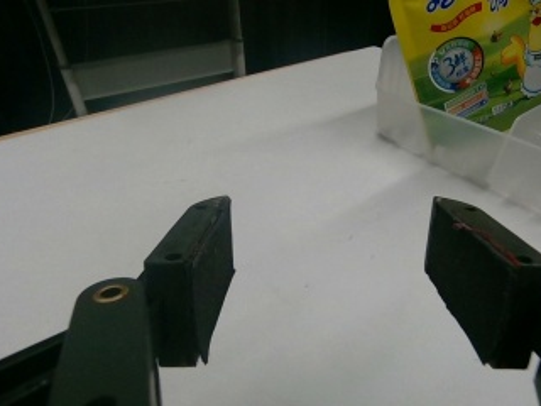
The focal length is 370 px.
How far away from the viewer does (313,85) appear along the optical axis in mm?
494

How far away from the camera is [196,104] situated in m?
0.454

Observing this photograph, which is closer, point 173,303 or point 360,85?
point 173,303

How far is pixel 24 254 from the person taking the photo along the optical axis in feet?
0.848

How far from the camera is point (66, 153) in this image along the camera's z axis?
14.49 inches

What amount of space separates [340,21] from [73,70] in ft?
3.614

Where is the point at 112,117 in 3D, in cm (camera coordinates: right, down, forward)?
(-17.9, -9.8, 43.1)

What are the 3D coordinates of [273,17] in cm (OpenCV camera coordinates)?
(1.5, -90.3, 178.7)

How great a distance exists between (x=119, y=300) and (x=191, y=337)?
16mm

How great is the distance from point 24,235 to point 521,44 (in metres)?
0.410

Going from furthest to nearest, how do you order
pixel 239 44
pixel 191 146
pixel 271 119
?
pixel 239 44, pixel 271 119, pixel 191 146

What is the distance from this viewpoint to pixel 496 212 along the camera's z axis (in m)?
0.274

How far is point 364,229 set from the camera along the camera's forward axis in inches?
10.44

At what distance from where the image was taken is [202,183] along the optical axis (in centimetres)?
31.9

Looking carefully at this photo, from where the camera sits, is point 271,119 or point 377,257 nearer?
point 377,257

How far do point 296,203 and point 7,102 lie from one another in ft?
5.241

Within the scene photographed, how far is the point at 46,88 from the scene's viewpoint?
5.119 feet
